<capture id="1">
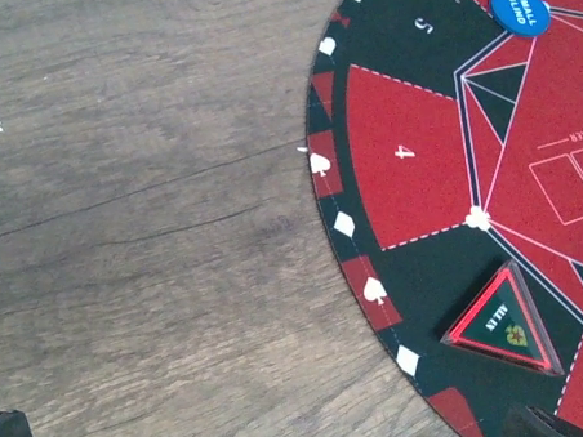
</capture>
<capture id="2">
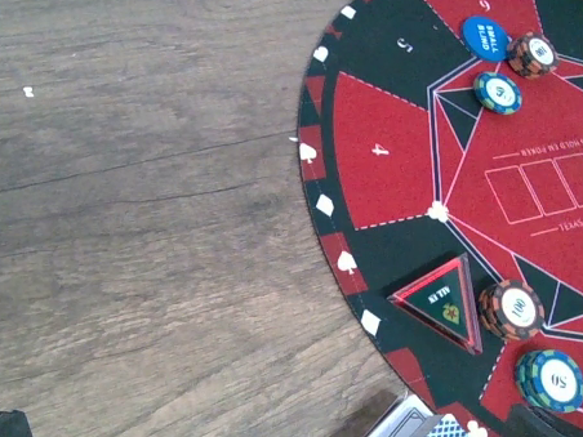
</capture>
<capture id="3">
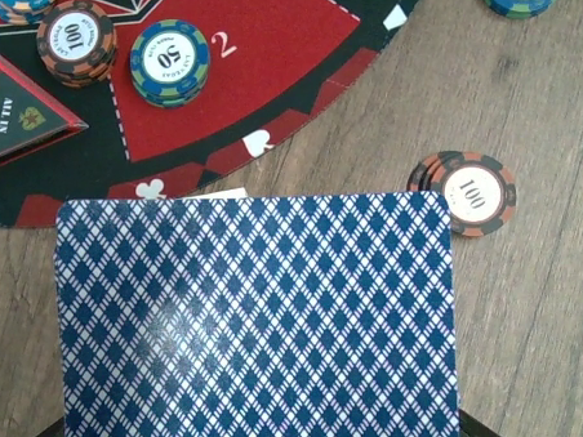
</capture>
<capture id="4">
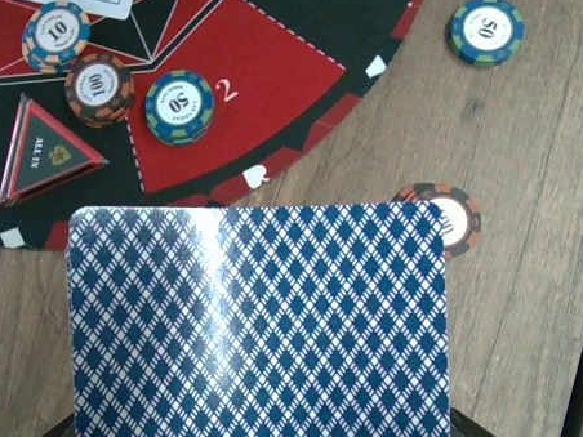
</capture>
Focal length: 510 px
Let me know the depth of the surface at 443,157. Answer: About 29.3 centimeters.
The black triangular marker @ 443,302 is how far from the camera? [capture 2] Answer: About 33.7 centimeters.
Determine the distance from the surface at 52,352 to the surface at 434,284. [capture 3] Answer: About 22.7 centimeters.
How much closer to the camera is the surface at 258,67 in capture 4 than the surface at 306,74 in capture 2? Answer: 8.7 centimeters.
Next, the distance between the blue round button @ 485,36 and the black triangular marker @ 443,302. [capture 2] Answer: About 26.4 centimeters.
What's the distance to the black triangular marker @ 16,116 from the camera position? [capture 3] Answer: About 26.1 centimeters.
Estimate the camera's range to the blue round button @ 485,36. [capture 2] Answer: About 47.0 centimeters.
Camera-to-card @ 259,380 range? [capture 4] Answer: About 7.6 centimeters.
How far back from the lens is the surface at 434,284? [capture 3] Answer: About 8.0 centimeters.
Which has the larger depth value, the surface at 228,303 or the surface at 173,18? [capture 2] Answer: The surface at 173,18.
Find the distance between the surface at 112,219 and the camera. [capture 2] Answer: About 30.2 centimeters.
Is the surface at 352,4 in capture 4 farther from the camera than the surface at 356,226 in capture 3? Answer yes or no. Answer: Yes.
